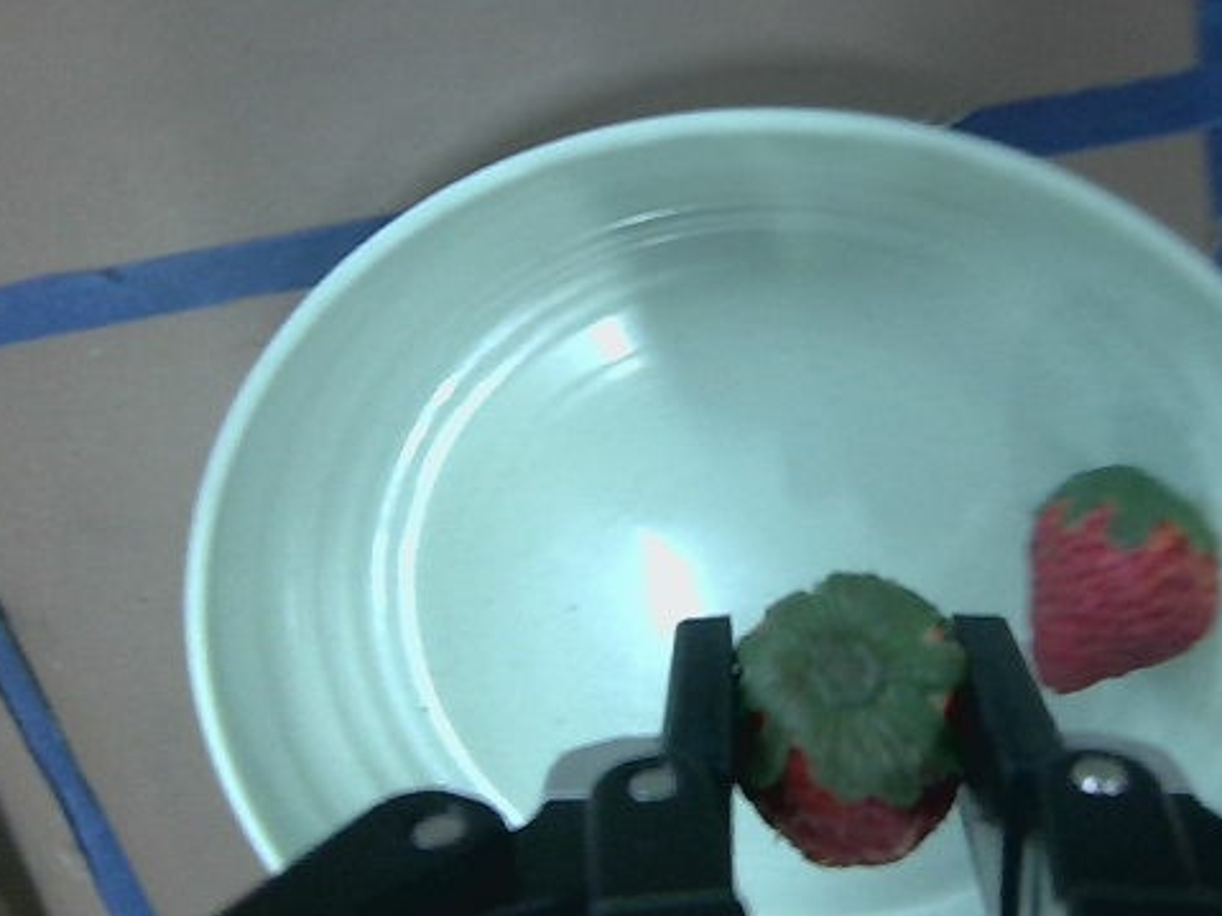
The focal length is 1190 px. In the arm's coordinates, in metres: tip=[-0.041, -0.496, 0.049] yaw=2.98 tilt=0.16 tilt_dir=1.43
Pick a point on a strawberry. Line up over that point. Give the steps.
Strawberry: pixel (1123, 552)
Spot straight below the gripper: (846, 691)
Error right in the picture ≈ 0.044 m
Error up in the picture ≈ 0.004 m
Picture right, in the arm's axes = (cos(yaw), sin(yaw)) = (cos(2.98), sin(2.98)) = (-0.987, 0.161)
Picture up, in the arm's axes = (-sin(yaw), cos(yaw)) = (-0.161, -0.987)
Move = error right × picture right + error up × picture up = 0.044 × (-0.987, 0.161) + 0.004 × (-0.161, -0.987) = (-0.044, 0.003) m
New position = tip + move = (-0.041, -0.496) + (-0.044, 0.003) = (-0.085, -0.493) m
Distance to move = √((-0.044)² + 0.003²) = 0.044 m
Already lined up (within 0.02 m)? 0.044 ≥ 0.02, so no
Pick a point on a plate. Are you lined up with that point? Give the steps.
Plate: pixel (679, 366)
Spot straight below the gripper: (846, 691)
Error right in the picture ≈ -0.025 m
Error up in the picture ≈ 0.027 m
Picture right, in the arm's axes = (cos(yaw), sin(yaw)) = (cos(2.98), sin(2.98)) = (-0.987, 0.161)
Picture up, in the arm's axes = (-sin(yaw), cos(yaw)) = (-0.161, -0.987)
Move = error right × picture right + error up × picture up = -0.025 × (-0.987, 0.161) + 0.027 × (-0.161, -0.987) = (0.020, -0.031) m
New position = tip + move = (-0.041, -0.496) + (0.020, -0.031) = (-0.021, -0.527) m
Distance to move = √(0.020² + (-0.031)²) = 0.037 m
Lined up (within 0.02 m)? 0.037 ≥ 0.02, so no
